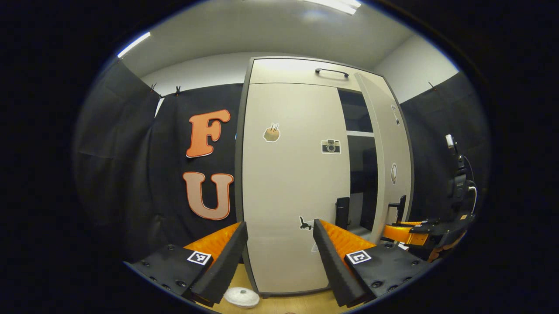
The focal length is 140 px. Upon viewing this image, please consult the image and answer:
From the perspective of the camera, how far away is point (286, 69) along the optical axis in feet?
1.160

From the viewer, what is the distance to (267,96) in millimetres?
334

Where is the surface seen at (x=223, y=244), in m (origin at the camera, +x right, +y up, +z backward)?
(-0.048, -0.083, -0.092)

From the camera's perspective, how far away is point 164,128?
0.648m

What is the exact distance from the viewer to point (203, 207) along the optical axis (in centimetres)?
66.0

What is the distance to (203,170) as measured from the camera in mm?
681

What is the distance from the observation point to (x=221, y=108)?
0.743 meters

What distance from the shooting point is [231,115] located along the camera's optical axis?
0.741 meters

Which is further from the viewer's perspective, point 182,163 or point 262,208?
point 182,163

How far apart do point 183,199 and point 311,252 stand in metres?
0.744

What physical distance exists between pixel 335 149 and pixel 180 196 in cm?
83.8

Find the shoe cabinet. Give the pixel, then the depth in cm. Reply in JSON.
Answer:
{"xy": [288, 72], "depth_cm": 35.1}

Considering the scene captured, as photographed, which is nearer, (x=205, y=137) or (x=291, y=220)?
(x=291, y=220)

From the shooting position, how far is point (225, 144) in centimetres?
71.4

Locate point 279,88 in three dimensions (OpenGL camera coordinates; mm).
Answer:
(0, 219, -339)

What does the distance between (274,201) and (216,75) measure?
1233mm

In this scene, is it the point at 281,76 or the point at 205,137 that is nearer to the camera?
the point at 281,76

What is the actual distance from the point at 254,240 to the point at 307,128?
33.4cm
